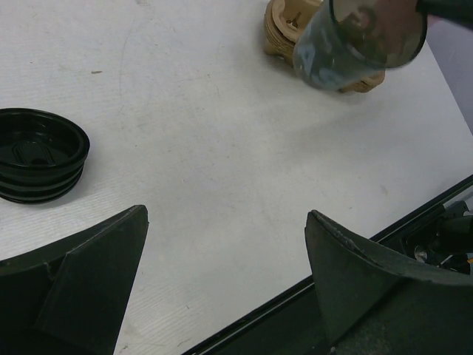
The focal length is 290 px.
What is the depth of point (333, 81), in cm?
25.9
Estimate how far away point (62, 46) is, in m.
0.35
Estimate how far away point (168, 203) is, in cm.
35.4
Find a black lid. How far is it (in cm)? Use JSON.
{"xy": [45, 147], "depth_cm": 28.4}
